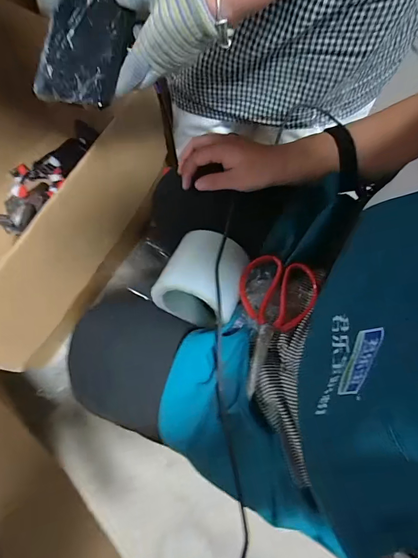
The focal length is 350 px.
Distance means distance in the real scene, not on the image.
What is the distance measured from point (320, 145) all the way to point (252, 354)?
263 millimetres

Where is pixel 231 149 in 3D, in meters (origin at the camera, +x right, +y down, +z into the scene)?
(0.028, -0.156, 0.424)

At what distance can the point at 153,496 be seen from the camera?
0.774 meters

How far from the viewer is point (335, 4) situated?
0.426m

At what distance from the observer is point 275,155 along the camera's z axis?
1.384ft

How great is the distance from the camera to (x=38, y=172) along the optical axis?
3.306 ft

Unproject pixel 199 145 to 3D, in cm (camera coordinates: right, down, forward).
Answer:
(-1.2, -17.0, 44.9)

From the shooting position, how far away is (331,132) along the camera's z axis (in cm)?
43.4

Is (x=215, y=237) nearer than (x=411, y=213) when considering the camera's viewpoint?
No

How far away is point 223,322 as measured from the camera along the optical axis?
43.2cm

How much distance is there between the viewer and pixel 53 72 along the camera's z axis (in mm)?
377

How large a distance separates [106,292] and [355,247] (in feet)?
2.317

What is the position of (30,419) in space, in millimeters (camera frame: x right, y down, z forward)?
(-392, 308, 774)

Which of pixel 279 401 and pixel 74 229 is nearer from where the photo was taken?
pixel 279 401

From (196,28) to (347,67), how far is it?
0.293 meters

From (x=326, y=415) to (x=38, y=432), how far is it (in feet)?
2.312

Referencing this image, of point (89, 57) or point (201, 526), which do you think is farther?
point (201, 526)

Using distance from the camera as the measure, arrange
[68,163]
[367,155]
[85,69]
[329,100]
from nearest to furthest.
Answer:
1. [85,69]
2. [367,155]
3. [329,100]
4. [68,163]

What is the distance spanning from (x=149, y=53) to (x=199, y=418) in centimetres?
39.3

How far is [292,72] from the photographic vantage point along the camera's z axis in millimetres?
551

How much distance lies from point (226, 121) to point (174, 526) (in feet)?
2.753

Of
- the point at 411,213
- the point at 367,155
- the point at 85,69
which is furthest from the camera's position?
the point at 367,155

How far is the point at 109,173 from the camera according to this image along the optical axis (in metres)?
0.669
